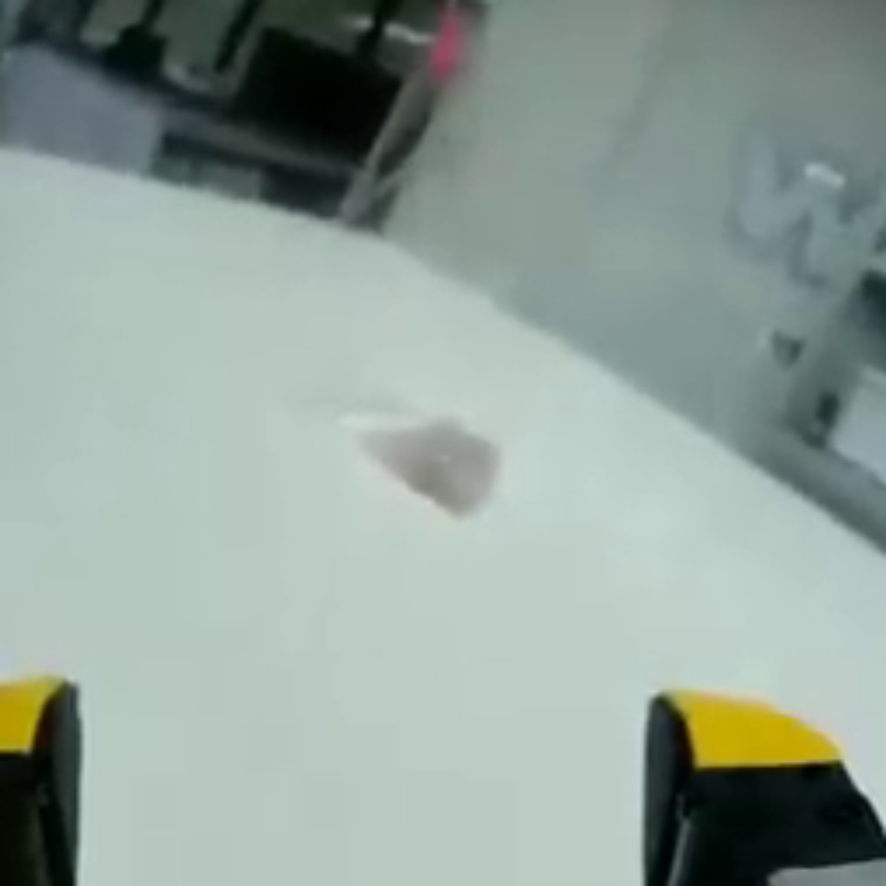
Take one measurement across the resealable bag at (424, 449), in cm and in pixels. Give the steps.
Actual size ≈ 9.4 cm
Endpoints: (361, 411), (491, 489)
Apparent size = √((491 - 361)² + (489 - 411)²) = 152 px
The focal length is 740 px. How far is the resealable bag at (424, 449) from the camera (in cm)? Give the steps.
Distance = focal length × actual size / apparent size = 740 × 9.4 / 152 = 45.8 cm
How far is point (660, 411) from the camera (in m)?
0.94
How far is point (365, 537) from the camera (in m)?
0.32
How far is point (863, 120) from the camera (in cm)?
215.8
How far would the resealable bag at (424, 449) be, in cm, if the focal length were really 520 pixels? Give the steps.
Distance = focal length × actual size / apparent size = 520 × 9.4 / 152 = 32.2 cm
